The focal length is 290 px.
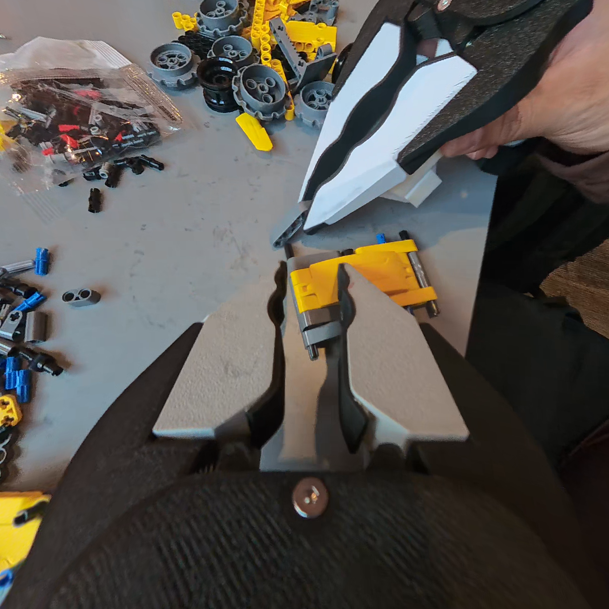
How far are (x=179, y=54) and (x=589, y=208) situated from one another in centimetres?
69.5

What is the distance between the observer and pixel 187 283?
174 mm

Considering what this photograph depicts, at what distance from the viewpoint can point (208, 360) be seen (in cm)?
8.2

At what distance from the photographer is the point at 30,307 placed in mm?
165

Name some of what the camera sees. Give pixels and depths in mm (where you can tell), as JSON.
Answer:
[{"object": "grey desk", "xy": [191, 208], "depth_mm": 190}, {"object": "yellow-and-grey brick assembly", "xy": [376, 283]}, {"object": "lone grey two-hole connector", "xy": [81, 296], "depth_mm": 164}]

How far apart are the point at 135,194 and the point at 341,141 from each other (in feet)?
0.451

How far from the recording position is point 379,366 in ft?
0.259

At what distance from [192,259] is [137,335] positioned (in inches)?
2.05

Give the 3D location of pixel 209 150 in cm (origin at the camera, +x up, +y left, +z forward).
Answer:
(11.0, 6.7, 20.4)

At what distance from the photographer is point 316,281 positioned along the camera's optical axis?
158mm

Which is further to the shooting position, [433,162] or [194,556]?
[433,162]

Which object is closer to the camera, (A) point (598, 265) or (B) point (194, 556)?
(B) point (194, 556)

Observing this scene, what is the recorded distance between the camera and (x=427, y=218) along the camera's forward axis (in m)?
0.189

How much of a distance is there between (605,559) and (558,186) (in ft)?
1.895

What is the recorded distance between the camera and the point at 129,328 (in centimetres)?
16.6

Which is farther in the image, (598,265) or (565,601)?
(598,265)

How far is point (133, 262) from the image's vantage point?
0.178 m

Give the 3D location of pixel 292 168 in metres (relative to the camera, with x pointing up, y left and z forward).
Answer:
(0.096, 0.008, 0.200)
